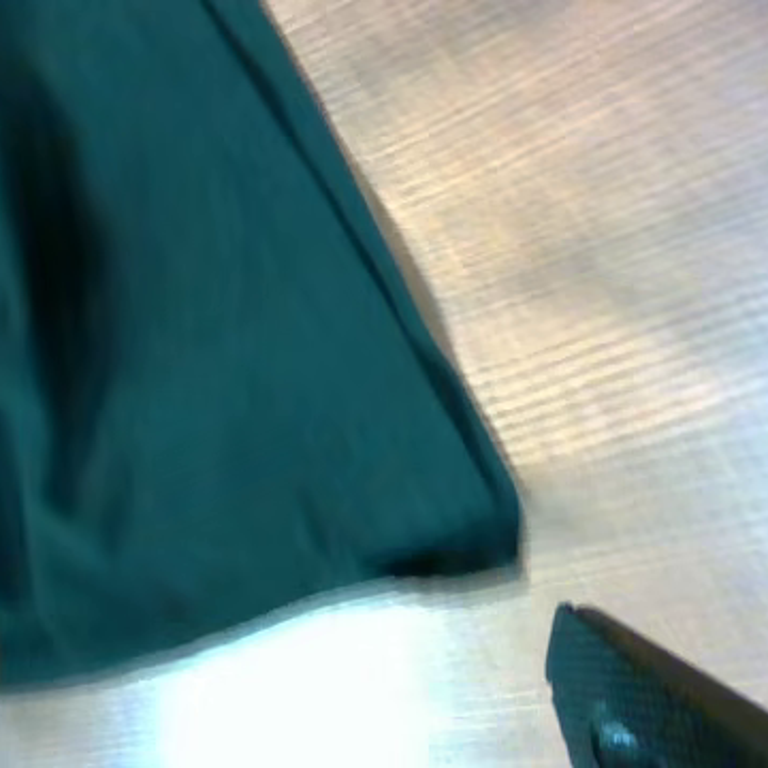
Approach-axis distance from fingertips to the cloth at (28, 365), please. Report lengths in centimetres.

12.8 cm

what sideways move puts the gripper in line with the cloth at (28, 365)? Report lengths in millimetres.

Left: 82 mm

